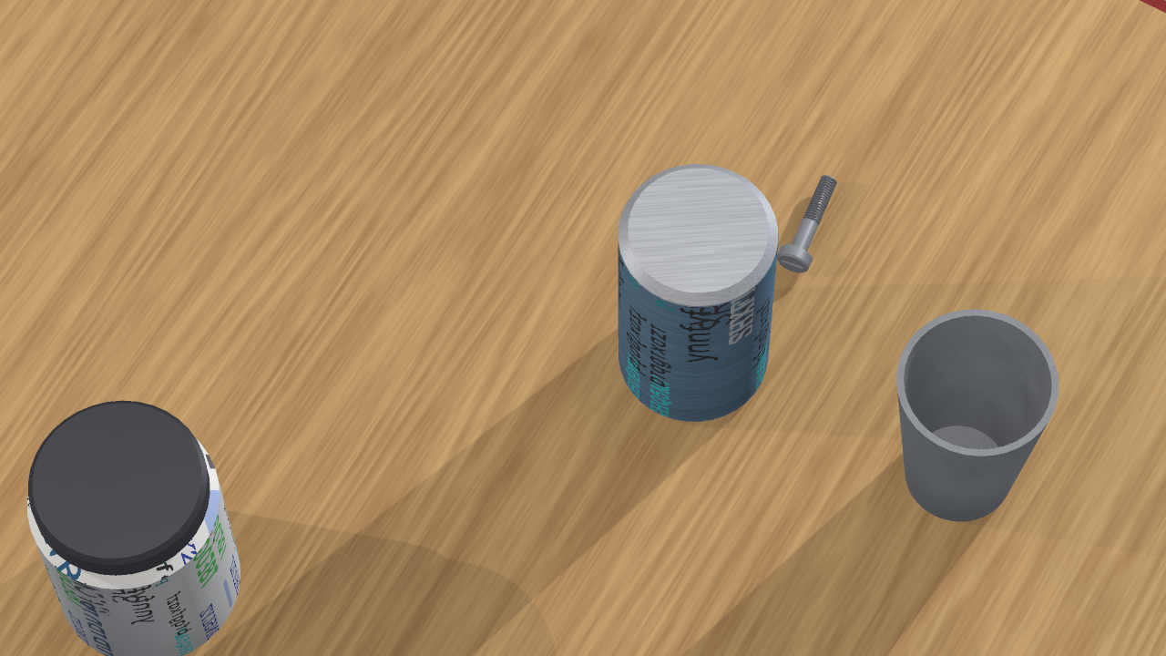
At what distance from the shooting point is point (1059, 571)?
148.7 cm

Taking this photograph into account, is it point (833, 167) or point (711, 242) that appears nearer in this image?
point (711, 242)

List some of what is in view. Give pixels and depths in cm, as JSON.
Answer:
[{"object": "can", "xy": [695, 291], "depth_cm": 141.1}, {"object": "bolt", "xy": [807, 229], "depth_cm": 154.8}]

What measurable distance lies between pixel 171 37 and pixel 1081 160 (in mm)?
423

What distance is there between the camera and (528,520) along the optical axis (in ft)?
4.921

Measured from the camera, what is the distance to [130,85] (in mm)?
1597

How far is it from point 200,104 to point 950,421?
0.374 metres

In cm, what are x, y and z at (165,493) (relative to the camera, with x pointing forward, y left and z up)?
(138.6, 16.7, -6.6)

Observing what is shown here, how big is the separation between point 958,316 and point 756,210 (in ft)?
0.314

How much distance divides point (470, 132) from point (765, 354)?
7.24 inches

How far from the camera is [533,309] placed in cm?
154.4

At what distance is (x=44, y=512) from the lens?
1.383 meters

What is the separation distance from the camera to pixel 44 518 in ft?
4.535

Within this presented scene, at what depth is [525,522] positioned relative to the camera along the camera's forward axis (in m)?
1.499

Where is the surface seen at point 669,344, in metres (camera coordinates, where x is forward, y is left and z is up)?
(1.450, -0.036, -0.007)

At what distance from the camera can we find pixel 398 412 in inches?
59.96

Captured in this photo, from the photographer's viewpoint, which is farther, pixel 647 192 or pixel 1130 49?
pixel 1130 49
